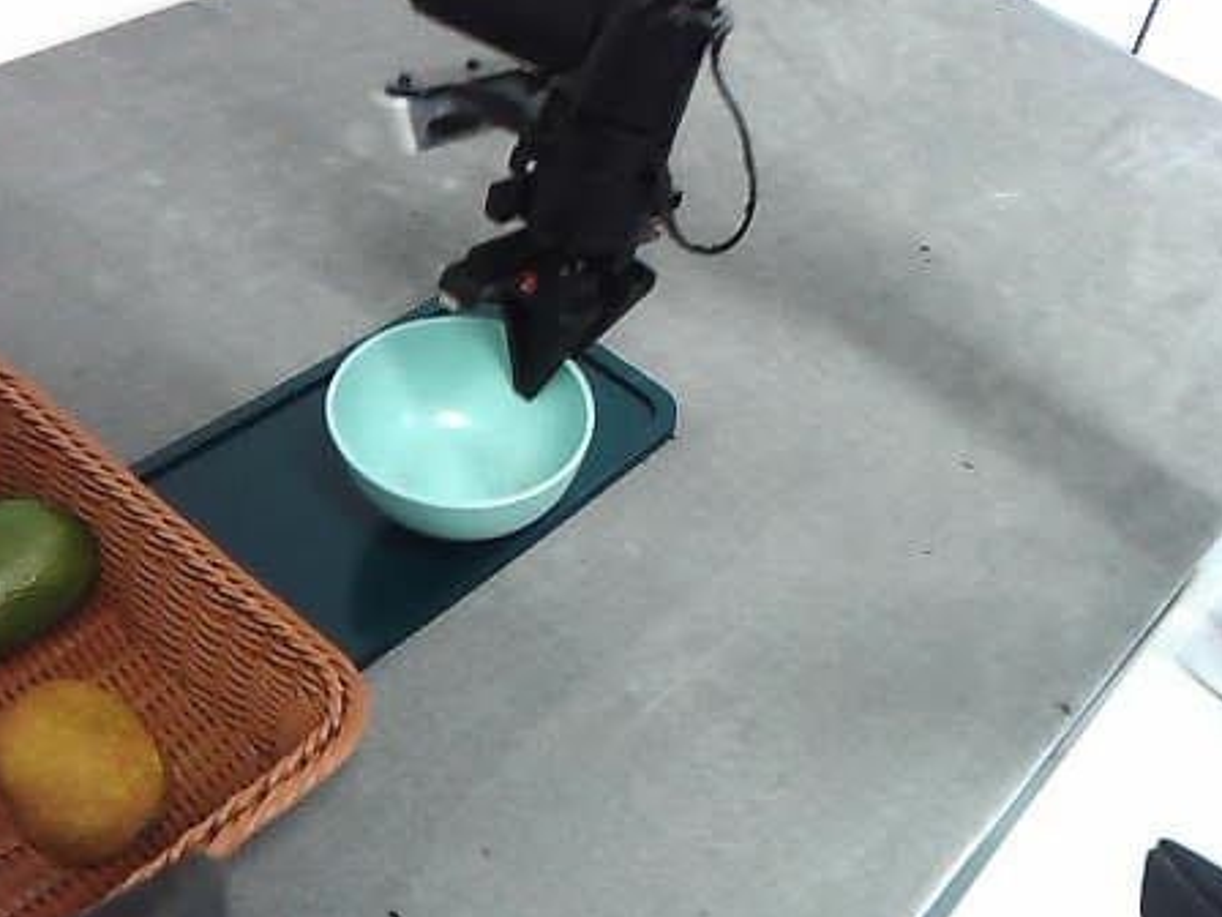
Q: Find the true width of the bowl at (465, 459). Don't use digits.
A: twelve centimetres
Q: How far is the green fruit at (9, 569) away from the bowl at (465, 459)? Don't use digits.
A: twenty-two centimetres
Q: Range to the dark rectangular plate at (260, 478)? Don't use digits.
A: sixty-two centimetres
